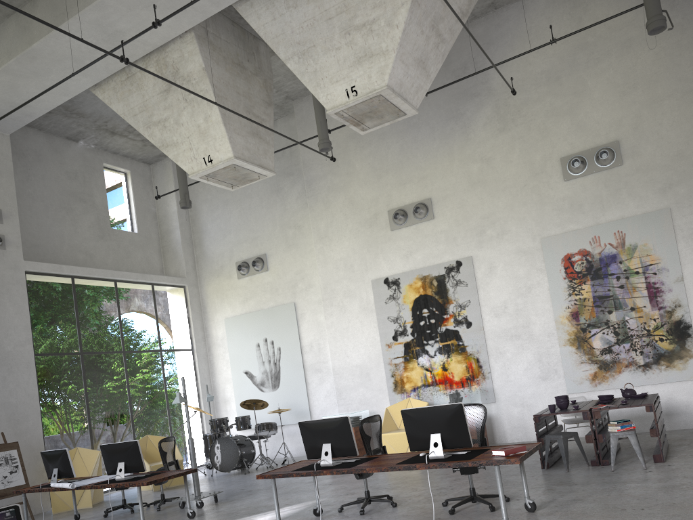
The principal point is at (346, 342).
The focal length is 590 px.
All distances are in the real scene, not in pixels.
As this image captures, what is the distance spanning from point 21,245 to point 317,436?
8850mm

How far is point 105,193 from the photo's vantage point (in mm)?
15337

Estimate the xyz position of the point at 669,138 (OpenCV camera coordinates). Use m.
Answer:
(5.64, -3.57, 10.38)

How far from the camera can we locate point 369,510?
299 inches

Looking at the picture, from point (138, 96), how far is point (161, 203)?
19.7 ft

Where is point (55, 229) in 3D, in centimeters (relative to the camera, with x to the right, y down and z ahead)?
(-681, -264, 1392)

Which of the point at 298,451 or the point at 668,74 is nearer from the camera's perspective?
the point at 668,74

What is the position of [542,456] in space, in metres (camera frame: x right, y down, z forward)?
(2.86, 1.66, 8.68)

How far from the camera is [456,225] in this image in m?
12.4

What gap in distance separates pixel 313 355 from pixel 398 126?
5.65 metres

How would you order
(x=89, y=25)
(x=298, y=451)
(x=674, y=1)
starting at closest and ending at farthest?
1. (x=89, y=25)
2. (x=674, y=1)
3. (x=298, y=451)

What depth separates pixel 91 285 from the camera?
108 feet

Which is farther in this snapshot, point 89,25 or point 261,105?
point 261,105

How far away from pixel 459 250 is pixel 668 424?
509 cm

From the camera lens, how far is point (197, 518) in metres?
8.70

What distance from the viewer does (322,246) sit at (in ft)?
45.9

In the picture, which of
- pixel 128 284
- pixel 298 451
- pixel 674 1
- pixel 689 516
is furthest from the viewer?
pixel 128 284

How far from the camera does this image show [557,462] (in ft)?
29.5

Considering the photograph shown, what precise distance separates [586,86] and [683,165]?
2.31 metres

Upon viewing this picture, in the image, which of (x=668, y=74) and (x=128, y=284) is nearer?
(x=668, y=74)

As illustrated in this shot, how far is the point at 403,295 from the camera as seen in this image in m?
13.0

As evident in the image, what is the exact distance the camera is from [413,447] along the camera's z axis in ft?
21.1

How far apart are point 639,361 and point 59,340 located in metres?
26.7
